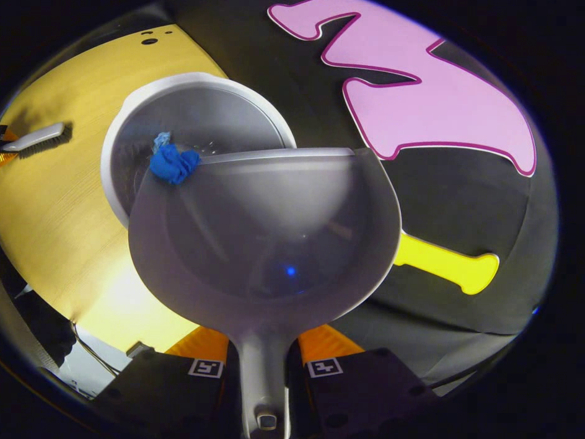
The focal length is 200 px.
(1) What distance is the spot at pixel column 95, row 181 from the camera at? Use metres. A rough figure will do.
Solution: That's 0.25 metres.
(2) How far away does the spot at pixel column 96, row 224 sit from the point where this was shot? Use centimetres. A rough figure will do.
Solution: It's about 26 centimetres away.
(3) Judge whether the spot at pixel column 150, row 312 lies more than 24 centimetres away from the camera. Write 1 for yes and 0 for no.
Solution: 1
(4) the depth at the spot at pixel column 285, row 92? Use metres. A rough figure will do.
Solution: Depth: 0.33 metres.
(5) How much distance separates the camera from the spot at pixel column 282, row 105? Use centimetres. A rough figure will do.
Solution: Depth: 37 centimetres.
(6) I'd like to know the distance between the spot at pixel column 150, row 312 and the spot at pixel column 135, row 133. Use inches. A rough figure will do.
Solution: It comes to 19 inches.
